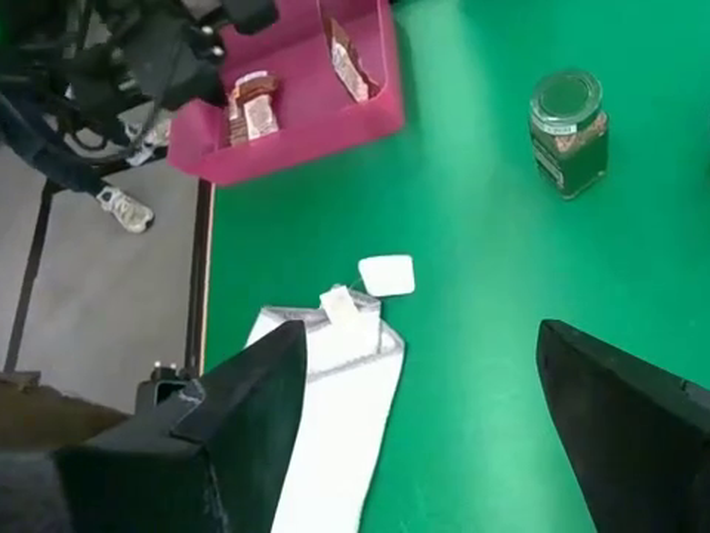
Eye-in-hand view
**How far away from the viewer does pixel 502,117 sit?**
442 millimetres.

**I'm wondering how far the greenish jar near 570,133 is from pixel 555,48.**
185 millimetres.

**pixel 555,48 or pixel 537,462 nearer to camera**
Pixel 537,462.

